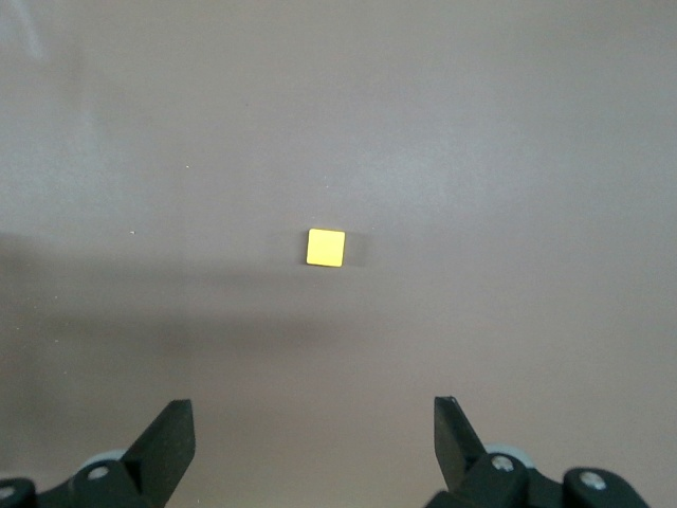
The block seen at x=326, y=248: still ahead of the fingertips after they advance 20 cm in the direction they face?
yes
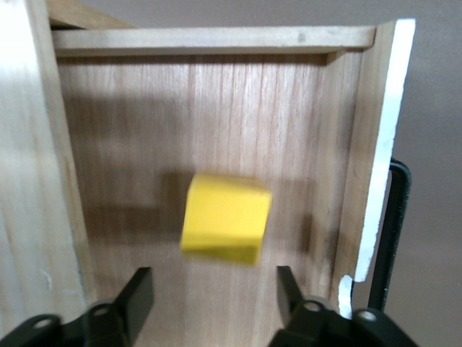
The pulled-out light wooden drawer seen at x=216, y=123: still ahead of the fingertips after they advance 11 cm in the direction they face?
no
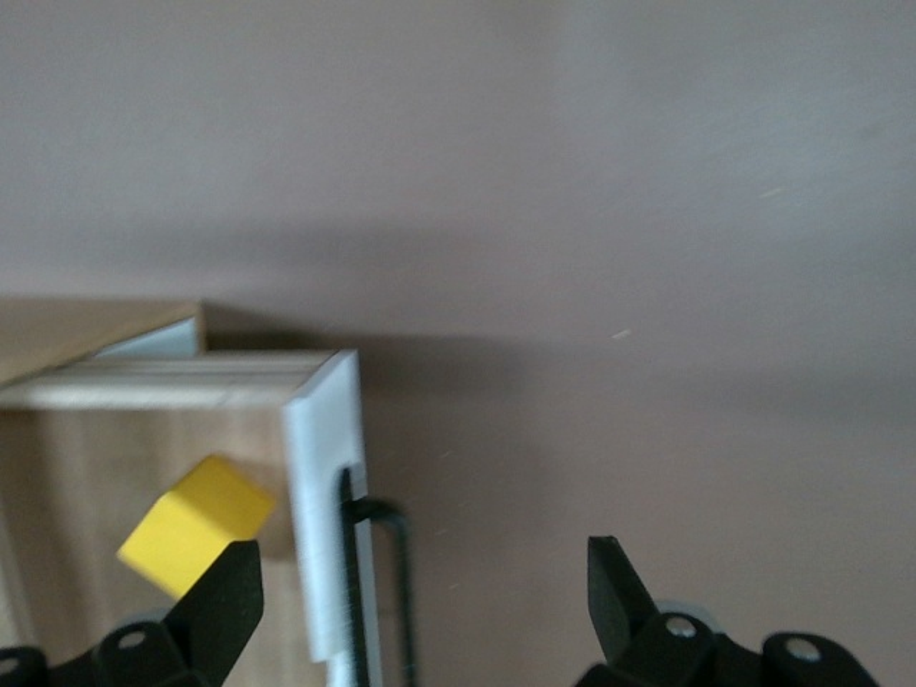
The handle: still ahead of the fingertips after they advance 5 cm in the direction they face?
yes
